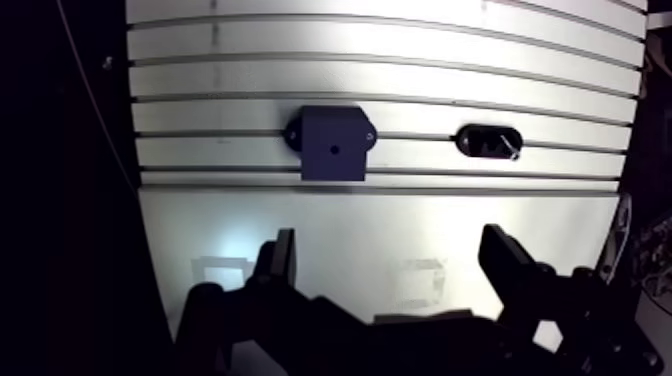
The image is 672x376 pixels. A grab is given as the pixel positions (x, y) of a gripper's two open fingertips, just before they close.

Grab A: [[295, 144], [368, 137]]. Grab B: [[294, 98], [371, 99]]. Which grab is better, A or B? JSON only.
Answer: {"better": "A", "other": "misses"}

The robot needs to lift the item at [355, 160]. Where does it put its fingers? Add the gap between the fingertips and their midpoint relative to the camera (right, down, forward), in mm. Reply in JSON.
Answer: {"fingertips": [[295, 142], [370, 142]], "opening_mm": 90, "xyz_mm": [14, -60, 457]}

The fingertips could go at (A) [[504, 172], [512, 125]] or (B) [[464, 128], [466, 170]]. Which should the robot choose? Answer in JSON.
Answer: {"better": "A", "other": "slips"}

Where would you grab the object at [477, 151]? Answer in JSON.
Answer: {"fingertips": [[500, 126], [500, 169]]}

